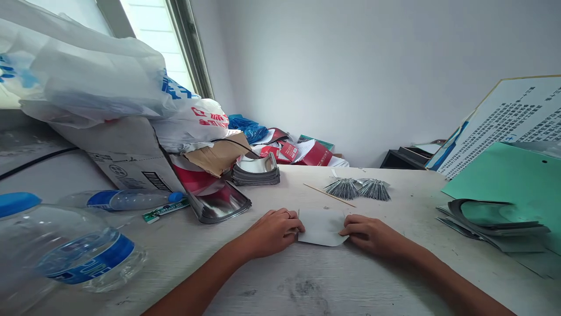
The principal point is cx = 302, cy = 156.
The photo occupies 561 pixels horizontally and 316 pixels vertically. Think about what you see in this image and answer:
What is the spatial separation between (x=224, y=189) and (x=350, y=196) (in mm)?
385

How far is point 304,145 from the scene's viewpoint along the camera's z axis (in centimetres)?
115.3

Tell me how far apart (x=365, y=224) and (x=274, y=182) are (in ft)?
1.01

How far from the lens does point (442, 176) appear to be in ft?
2.06

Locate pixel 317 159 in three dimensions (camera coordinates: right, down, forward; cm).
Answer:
(11.2, 2.8, 102.9)

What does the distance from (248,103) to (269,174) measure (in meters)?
0.91

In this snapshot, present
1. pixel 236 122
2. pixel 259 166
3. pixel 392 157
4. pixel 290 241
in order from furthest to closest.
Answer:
pixel 392 157
pixel 236 122
pixel 259 166
pixel 290 241

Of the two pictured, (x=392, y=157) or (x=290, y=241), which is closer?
(x=290, y=241)

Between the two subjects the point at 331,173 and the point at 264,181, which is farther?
the point at 331,173

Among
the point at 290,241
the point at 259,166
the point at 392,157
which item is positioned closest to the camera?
the point at 290,241

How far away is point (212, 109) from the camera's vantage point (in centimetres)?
46.0

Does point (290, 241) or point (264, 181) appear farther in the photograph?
point (264, 181)

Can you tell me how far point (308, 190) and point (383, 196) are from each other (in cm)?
24.2

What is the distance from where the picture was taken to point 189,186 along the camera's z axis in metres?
0.37

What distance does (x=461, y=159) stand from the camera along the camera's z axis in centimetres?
58.3

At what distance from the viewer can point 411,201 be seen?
448 mm

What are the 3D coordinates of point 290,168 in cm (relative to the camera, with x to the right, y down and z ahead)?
(-5.3, 6.9, 61.9)

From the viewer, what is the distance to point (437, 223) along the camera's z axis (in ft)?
1.22

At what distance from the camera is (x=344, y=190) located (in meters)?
0.45

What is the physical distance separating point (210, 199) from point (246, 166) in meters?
0.15

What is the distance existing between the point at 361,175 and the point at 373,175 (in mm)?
51

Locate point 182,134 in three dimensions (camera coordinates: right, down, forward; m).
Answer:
(-0.292, -0.074, 0.338)

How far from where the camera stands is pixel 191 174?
0.37m
